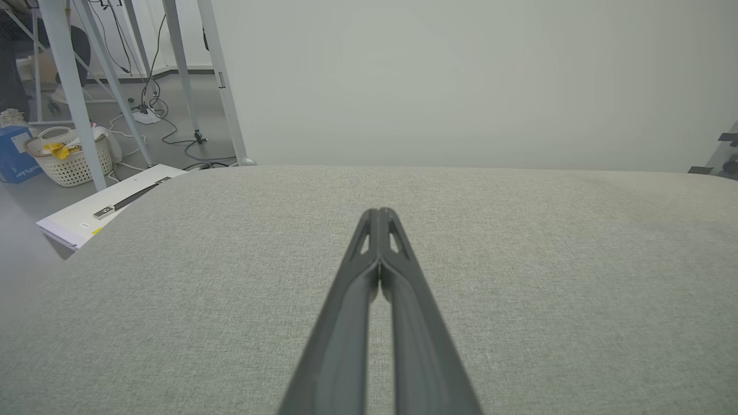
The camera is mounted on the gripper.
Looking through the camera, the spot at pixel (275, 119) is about 24 in away.
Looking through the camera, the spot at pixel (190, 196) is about 14 in away.
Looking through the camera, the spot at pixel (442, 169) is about 17 in away.
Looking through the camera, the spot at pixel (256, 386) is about 7 in away.
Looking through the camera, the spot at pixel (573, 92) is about 21 in away.
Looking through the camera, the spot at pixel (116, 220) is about 13 in away.
